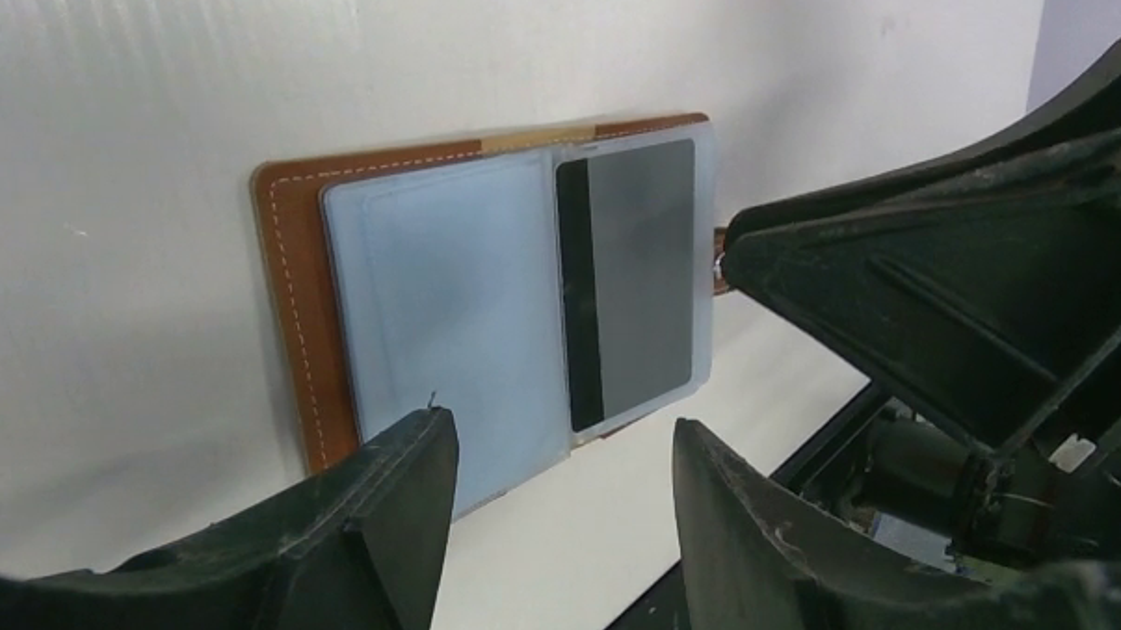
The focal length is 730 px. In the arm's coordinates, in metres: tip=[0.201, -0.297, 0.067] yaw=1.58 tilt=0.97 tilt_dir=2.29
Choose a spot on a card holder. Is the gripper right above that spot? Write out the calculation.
Card holder: pixel (447, 322)
Spot straight below the gripper: (415, 366)
Gap right in the image: about 0.010 m
Gap up in the image: about 0.009 m
Image right, in the arm's axes = (cos(yaw), sin(yaw)) = (cos(1.58), sin(1.58)) = (-0.009, 1.000)
Image up, in the arm's axes = (-sin(yaw), cos(yaw)) = (-1.000, -0.009)
Move = gap right * image right + gap up * image up = 0.010 * (-0.009, 1.000) + 0.009 * (-1.000, -0.009) = (-0.009, 0.010) m
Goal = tip + move = (0.201, -0.297) + (-0.009, 0.010) = (0.192, -0.287) m
Distance to move = sqrt((-0.009)^2 + 0.010^2) = 0.013 m
Lined up (within 0.02 m)? 0.013 < 0.02, so yes
